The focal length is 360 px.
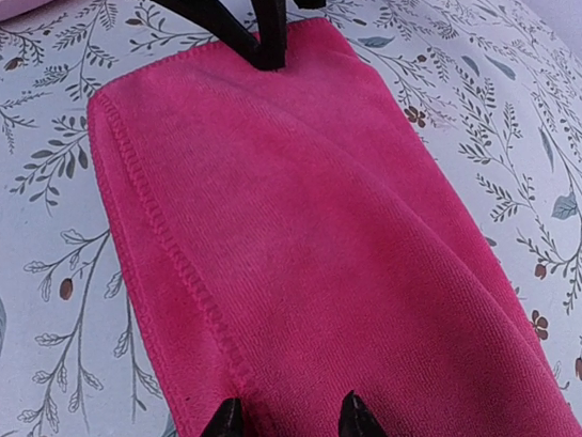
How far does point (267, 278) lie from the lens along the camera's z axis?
4.64 inches

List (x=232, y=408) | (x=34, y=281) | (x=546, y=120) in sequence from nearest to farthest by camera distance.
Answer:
(x=232, y=408) < (x=34, y=281) < (x=546, y=120)

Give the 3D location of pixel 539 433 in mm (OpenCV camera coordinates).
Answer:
(90, 77, 94)

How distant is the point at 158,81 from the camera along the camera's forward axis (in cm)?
15.2

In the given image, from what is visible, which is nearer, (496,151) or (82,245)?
(82,245)

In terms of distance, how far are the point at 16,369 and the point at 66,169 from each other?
0.09 m

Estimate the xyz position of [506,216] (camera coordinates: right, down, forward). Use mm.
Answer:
(113, -2, 169)

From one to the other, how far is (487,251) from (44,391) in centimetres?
18.0

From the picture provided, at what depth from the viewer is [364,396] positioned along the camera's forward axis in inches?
4.21

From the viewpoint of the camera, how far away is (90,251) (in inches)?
4.84

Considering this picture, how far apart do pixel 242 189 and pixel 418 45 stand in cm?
18.3

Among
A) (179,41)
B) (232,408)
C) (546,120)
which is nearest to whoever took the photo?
(232,408)

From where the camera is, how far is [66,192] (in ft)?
0.43

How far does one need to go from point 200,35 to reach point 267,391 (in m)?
0.19

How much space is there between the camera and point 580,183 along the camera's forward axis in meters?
0.20

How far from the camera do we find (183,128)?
0.14 metres

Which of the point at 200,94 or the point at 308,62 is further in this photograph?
the point at 308,62

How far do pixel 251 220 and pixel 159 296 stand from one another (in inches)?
1.62

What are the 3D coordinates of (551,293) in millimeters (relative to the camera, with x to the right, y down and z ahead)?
(134, 38, 152)

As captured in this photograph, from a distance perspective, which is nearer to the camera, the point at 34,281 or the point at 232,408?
the point at 232,408

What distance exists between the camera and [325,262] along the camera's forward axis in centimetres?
12.4

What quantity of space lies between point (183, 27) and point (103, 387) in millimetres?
196

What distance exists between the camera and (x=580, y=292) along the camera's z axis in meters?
0.16
